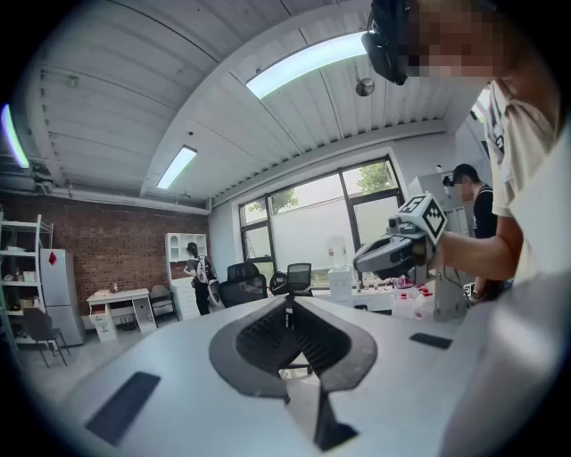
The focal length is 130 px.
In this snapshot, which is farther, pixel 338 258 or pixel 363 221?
pixel 363 221

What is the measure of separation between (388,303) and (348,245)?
1153 millimetres

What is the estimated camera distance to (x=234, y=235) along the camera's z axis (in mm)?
3255

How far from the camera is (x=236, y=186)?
3.117 m

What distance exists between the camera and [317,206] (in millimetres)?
2599

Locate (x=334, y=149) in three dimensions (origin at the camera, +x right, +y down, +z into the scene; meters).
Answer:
(0.813, -1.372, 2.029)

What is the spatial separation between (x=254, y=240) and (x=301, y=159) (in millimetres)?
2167

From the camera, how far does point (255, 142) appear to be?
6.108 ft

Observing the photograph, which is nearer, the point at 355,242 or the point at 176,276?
the point at 355,242

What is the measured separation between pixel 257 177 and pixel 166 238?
2.604 meters

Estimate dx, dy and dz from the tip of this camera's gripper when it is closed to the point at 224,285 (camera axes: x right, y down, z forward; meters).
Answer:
(-0.588, 0.468, 1.019)

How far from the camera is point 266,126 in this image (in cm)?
157.8

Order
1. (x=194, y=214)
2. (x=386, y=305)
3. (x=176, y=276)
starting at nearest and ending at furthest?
1. (x=386, y=305)
2. (x=176, y=276)
3. (x=194, y=214)

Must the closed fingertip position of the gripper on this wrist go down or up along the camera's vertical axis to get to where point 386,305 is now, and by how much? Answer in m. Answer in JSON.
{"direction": "down", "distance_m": 1.107}

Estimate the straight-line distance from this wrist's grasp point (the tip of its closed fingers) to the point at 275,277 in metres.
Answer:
2.815

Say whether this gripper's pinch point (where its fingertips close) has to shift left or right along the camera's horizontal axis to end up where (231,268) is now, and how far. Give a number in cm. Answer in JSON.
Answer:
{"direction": "left", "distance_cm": 54.7}

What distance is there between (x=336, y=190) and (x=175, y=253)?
150.23 inches

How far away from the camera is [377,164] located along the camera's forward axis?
206.3cm

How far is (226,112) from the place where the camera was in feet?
4.018

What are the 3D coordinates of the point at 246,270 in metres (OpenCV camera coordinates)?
(-0.417, 0.435, 1.330)

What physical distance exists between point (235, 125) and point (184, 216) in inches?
114.87

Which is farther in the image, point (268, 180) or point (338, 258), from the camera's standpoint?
point (268, 180)

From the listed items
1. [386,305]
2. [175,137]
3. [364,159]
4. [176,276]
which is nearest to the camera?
[175,137]

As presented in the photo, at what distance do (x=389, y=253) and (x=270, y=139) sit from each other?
225.1 cm

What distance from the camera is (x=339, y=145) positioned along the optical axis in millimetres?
1986

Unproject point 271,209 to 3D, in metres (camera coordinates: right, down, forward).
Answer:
(-0.353, -0.470, 3.105)

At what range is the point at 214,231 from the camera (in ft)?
11.883
